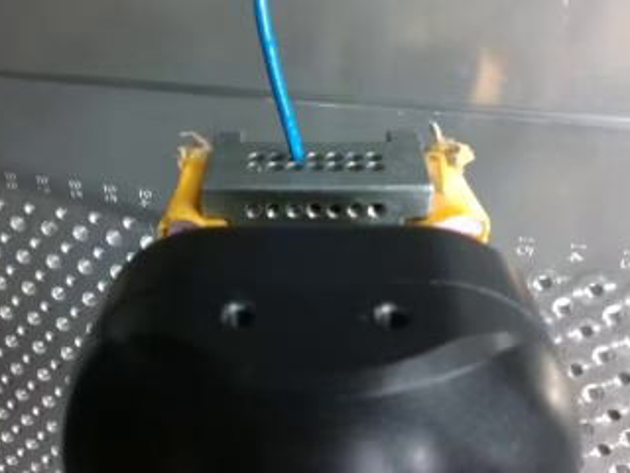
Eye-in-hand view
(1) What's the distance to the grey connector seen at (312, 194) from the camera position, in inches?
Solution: The grey connector seen at (312, 194) sits about 4.8 inches away.
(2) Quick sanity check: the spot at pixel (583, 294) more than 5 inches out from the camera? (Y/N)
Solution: Y.
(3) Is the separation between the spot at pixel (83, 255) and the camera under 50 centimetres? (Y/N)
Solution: Y.
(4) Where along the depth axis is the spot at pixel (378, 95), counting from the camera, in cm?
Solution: Estimated at 24.7 centimetres.
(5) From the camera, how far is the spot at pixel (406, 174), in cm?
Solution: It's 12.6 centimetres away.
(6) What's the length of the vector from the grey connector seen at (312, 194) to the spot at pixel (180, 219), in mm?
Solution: Roughly 29 millimetres in a straight line.
